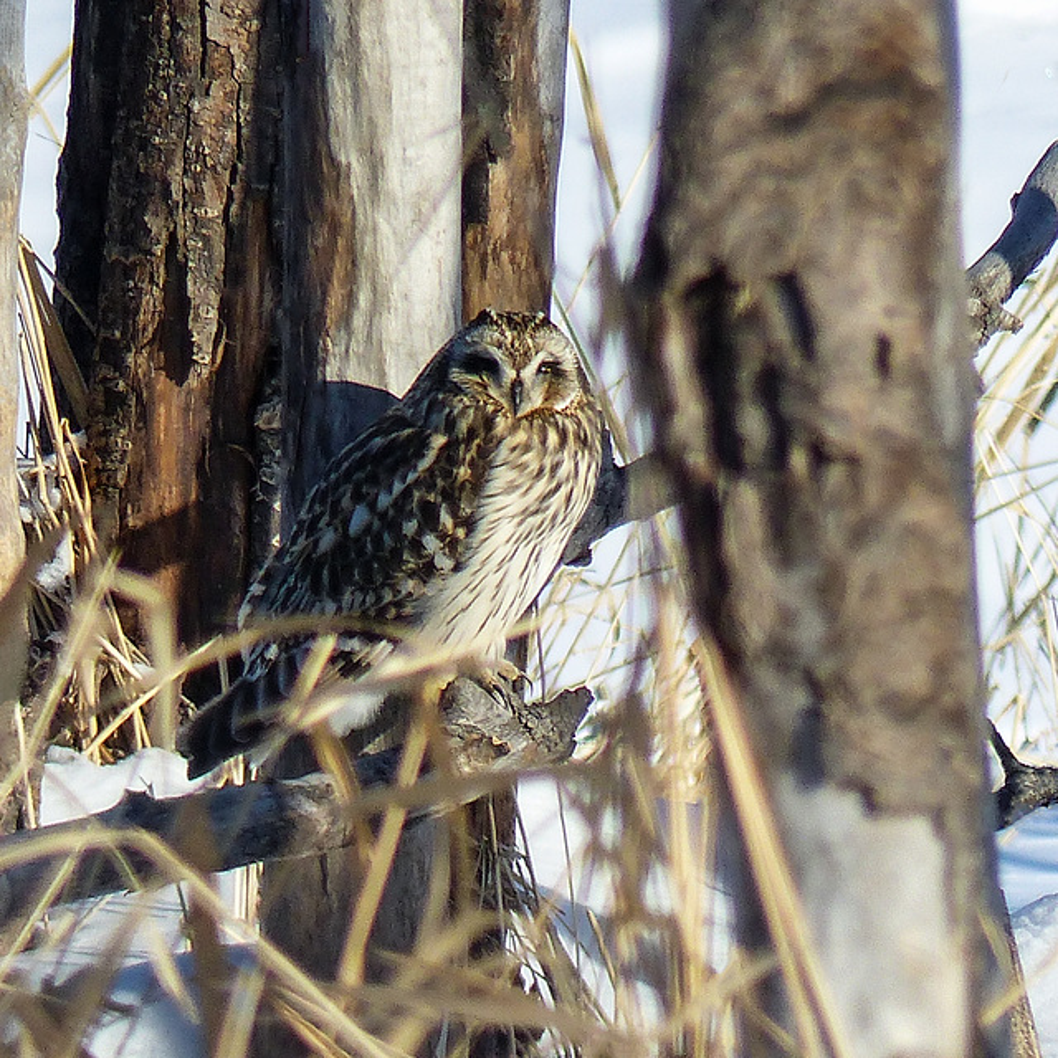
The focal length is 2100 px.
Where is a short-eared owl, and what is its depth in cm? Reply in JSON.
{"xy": [425, 526], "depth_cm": 130.9}
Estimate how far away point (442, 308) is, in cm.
120.4
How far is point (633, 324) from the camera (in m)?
0.68
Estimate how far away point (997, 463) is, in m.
1.40
